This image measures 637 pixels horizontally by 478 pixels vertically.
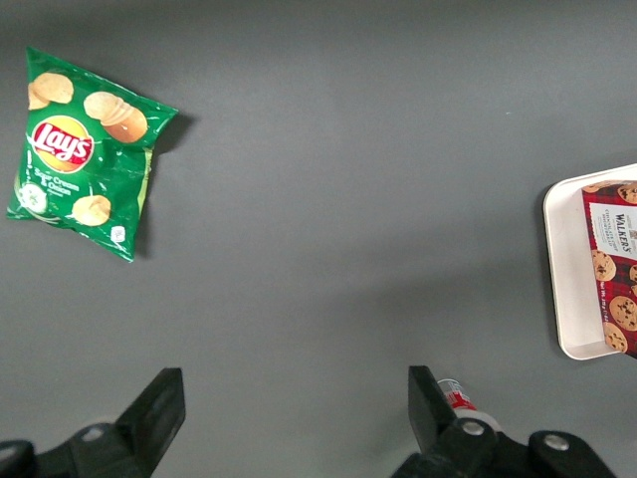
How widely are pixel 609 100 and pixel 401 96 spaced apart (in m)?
0.274

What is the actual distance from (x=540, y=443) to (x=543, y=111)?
0.523 meters

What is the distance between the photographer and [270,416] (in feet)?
1.893

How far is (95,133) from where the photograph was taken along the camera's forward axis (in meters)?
0.424

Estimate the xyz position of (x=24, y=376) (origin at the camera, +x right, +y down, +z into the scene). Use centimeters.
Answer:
(-42.8, 19.1, 55.4)

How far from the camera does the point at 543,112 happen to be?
0.503m

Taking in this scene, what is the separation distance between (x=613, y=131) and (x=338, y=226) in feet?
1.267

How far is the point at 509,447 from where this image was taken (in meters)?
0.102

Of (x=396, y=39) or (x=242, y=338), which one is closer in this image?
(x=396, y=39)

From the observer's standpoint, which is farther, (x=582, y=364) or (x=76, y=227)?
(x=582, y=364)

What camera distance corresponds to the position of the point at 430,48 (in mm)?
485

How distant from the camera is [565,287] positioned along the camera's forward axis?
550 millimetres

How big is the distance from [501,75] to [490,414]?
0.487m

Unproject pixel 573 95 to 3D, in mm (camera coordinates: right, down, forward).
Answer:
(329, -195, 500)

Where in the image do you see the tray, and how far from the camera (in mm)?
(566,270), 545 mm

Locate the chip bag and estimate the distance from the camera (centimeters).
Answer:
[85, 149], 42.3 centimeters

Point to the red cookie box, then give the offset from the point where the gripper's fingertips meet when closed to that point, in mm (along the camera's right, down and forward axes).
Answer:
(616, 270), offset (396, -18, 336)

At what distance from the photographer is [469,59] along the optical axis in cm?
48.9

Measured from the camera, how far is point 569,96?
1.641 feet
